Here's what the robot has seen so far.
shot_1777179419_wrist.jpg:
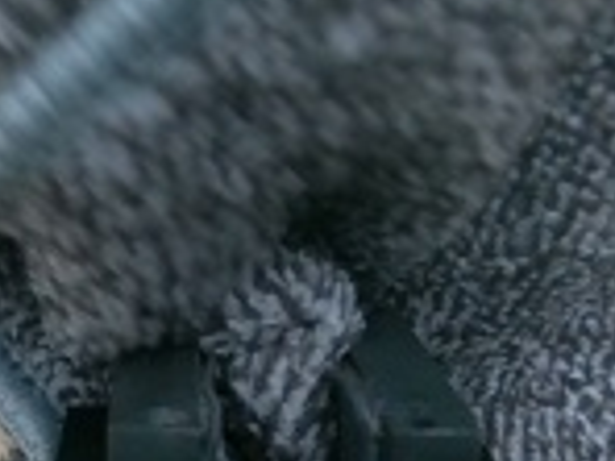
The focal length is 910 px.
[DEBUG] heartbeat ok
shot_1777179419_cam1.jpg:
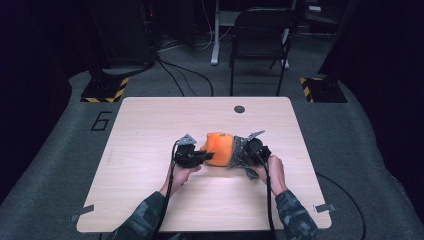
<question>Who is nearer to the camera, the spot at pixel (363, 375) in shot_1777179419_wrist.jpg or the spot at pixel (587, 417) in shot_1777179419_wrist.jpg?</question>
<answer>the spot at pixel (363, 375) in shot_1777179419_wrist.jpg</answer>
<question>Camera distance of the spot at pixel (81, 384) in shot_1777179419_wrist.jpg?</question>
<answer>about 0.087 m</answer>
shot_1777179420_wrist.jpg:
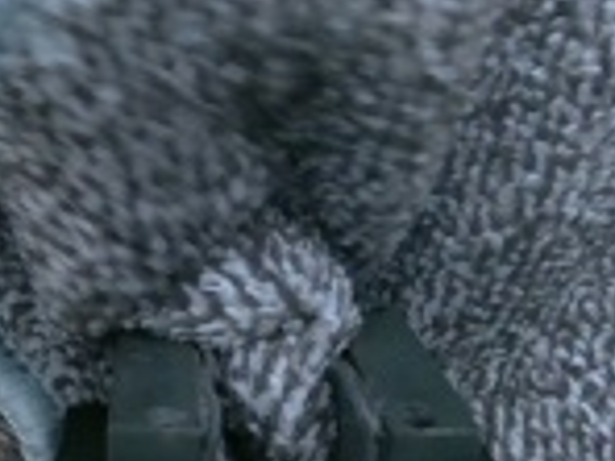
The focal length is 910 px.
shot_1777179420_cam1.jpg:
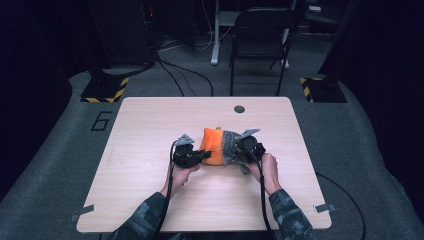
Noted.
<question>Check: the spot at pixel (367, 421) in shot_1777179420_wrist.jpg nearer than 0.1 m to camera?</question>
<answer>yep</answer>
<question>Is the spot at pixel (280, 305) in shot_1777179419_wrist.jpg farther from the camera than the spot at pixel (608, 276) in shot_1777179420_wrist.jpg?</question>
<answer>nope</answer>
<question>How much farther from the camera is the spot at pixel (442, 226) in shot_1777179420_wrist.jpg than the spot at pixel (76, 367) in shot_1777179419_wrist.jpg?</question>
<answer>0.022 m</answer>
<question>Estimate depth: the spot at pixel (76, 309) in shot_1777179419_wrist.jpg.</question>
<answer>about 0.082 m</answer>
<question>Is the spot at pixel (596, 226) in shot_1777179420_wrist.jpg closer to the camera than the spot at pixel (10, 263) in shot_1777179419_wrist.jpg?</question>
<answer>nope</answer>
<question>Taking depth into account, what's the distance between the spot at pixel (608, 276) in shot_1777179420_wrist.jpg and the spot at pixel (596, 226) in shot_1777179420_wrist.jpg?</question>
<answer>about 0.008 m</answer>
